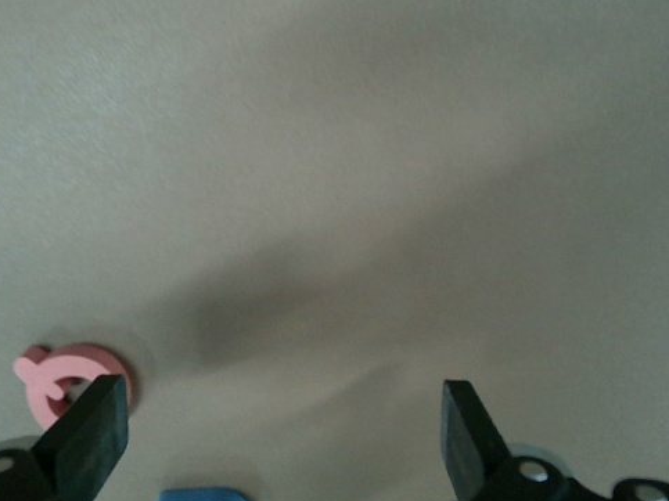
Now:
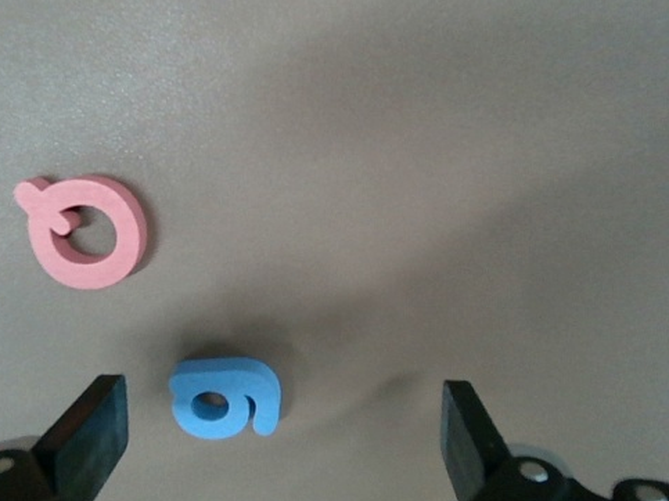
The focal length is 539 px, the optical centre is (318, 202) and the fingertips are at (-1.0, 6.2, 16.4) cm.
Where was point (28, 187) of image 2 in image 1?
[25, 362]
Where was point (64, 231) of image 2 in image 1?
[59, 397]
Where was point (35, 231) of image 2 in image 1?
[33, 399]
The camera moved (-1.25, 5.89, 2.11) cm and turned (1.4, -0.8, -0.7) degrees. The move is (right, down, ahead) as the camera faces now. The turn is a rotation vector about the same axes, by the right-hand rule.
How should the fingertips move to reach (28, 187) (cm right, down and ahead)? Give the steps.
In image 1: (25, 362)
Lens distortion: small
With the camera's turn undone = (25, 362) rotated by (-1.4, 0.8, 0.7) degrees = (31, 372)
Disparity in y = 372 - 187 = 185 px
Pixels from centre = 372 - 202 = 170 px
Depth = (focal length * move down - pixels from centre * move ahead) / disparity = (539 * 5.89 - 170 * 2.11) / 185 = (3174.71 - 358.7) / 185 = 2816.01 / 185 = 15.2 cm
Right of the camera = (x - centre x) * depth / focal length = (28 - 318) * 15.2 / 539 = -8.2 cm
Down from the camera = (y - centre y) * depth / focal length = (187 - 202) * 15.2 / 539 = -0.4 cm
From the fingertips = (right, down, depth) - fingertips = (-8.2, -0.4, 15.2) - (-1.0, 6.2, 16.4) = (-7.2, -6.6, -1.2) cm
If I closed now, would that point be between the fingertips? no
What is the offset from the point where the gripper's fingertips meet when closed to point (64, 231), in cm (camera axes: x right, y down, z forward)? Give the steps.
In image 1: (59, 397)
Lens distortion: small
With the camera's turn undone = (59, 397) rotated by (-1.4, 0.8, 0.7) degrees = (63, 408)
Disparity in y = 408 - 231 = 177 px
Pixels from centre = 408 - 202 = 206 px
Depth = (focal length * move down - pixels from centre * move ahead) / disparity = (539 * 5.89 - 206 * 2.11) / 177 = (3174.71 - 434.66) / 177 = 2740.05 / 177 = 15.5 cm
Right of the camera = (x - centre x) * depth / focal length = (64 - 318) * 15.5 / 539 = -7.3 cm
Down from the camera = (y - centre y) * depth / focal length = (231 - 202) * 15.5 / 539 = 0.8 cm
From the fingertips = (right, down, depth) - fingertips = (-7.3, 0.8, 15.5) - (-1.0, 6.2, 16.4) = (-6.3, -5.4, -0.9) cm
If I closed now, would that point be between the fingertips? no
